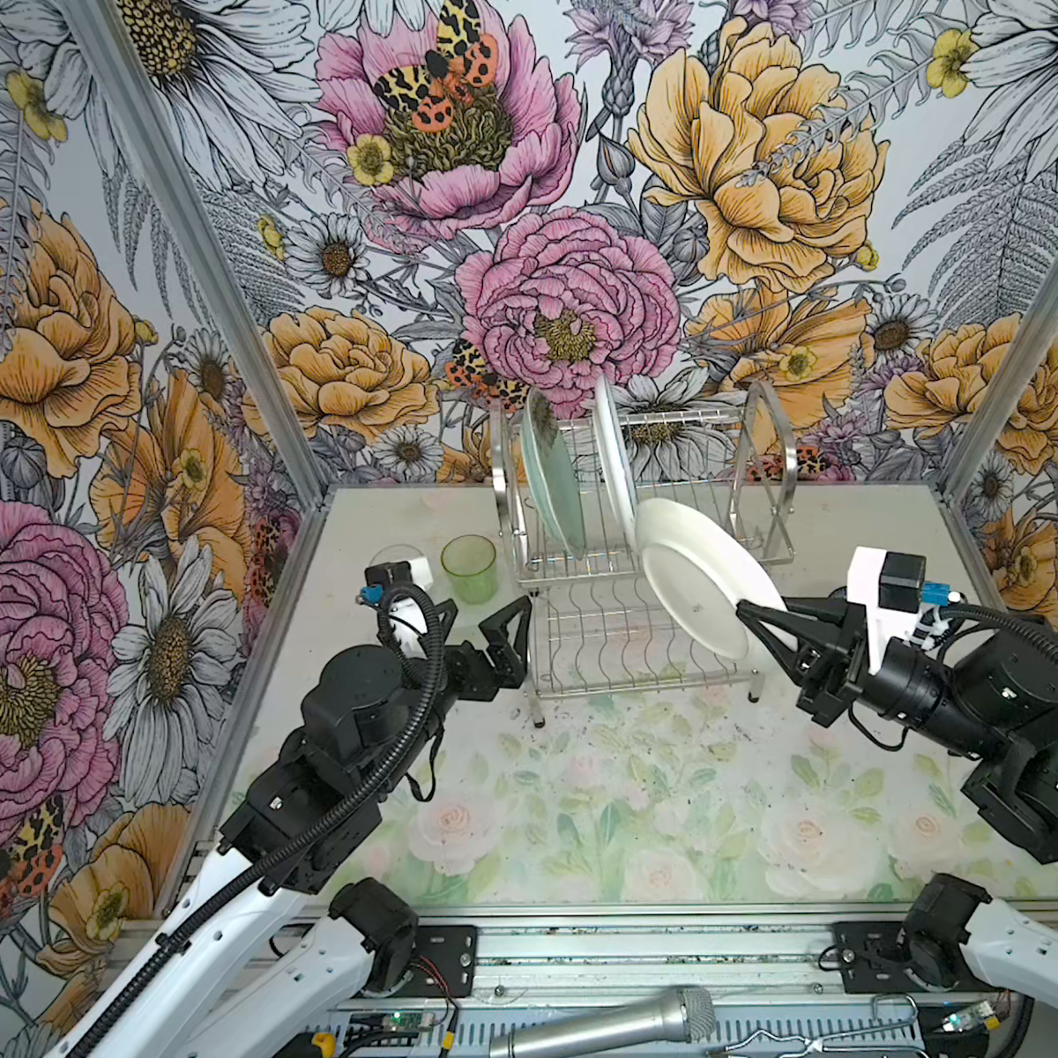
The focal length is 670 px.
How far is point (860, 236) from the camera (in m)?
0.93
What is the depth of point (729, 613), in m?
0.54
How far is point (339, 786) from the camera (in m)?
0.52
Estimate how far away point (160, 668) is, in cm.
84.5
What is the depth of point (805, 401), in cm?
114.4
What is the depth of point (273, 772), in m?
0.49
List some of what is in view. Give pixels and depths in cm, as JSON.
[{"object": "green glass jar", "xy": [470, 561], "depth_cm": 105.6}, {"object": "pale green plate", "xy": [550, 473], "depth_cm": 84.6}]
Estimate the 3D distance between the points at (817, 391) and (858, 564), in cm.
74.3
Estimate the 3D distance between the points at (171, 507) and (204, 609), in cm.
16.1
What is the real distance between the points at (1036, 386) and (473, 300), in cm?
88.0
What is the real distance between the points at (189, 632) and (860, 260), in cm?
106.8
